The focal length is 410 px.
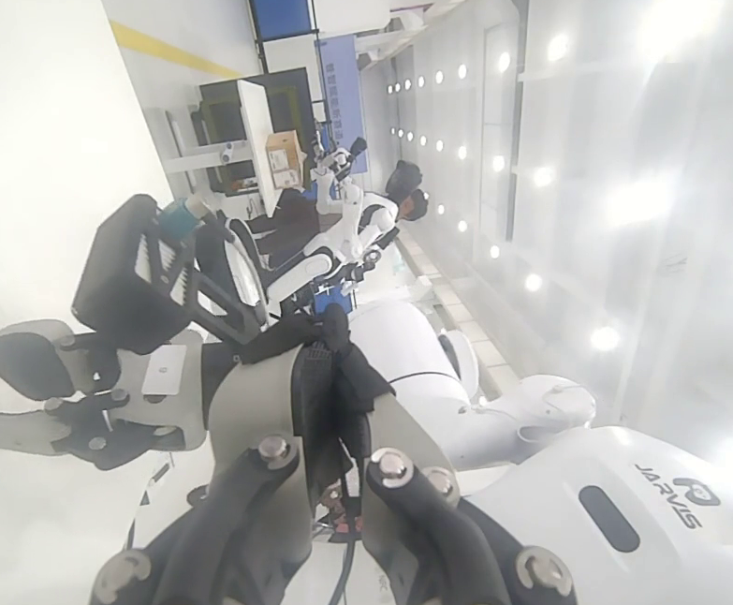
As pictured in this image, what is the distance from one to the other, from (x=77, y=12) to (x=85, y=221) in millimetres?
281

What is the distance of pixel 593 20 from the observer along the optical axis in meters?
4.69

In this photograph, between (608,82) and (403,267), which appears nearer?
(608,82)

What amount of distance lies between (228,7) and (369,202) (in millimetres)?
3533

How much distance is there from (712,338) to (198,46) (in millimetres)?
4912

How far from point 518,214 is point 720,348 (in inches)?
111.59

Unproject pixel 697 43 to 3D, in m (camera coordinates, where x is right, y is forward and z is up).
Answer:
(2.631, 3.841, 2.005)

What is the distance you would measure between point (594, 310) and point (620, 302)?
0.32 m

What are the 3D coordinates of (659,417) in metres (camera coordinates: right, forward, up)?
(2.997, 4.348, -1.228)

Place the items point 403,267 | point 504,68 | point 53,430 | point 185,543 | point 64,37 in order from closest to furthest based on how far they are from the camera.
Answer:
point 185,543 → point 53,430 → point 64,37 → point 504,68 → point 403,267

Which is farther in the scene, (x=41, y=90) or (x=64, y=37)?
(x=64, y=37)

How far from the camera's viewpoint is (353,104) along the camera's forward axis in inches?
255.99

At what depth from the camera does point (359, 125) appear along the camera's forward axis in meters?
6.59

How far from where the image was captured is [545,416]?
1.816ft

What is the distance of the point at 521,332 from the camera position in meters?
5.82

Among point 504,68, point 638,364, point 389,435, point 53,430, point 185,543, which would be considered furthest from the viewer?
point 504,68

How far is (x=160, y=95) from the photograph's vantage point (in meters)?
2.54

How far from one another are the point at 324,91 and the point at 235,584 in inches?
268.36

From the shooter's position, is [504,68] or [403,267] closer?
[504,68]

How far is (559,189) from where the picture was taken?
17.226 feet

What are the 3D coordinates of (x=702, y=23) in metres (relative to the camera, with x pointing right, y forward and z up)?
(2.621, 3.798, 2.123)

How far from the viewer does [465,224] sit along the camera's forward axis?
22.331ft

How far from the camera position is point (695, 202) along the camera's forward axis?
393.2 centimetres
